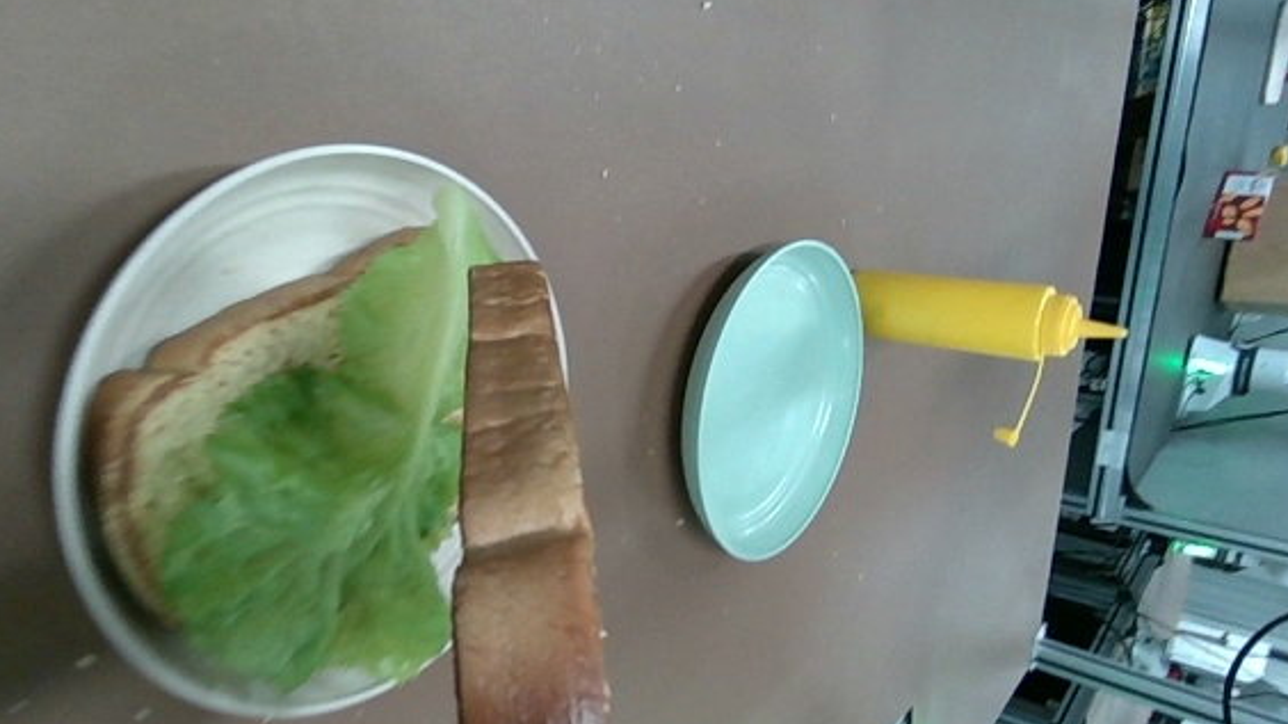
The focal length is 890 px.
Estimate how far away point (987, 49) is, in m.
0.77
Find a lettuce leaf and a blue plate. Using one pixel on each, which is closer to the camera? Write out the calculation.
Lettuce leaf: at (295, 562), depth ≈ 28.0 cm
Blue plate: at (773, 391), depth ≈ 57.3 cm
Comparison: 28.0 < 57.3
Closer: lettuce leaf
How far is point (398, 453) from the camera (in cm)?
29.3
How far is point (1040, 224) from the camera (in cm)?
100.3
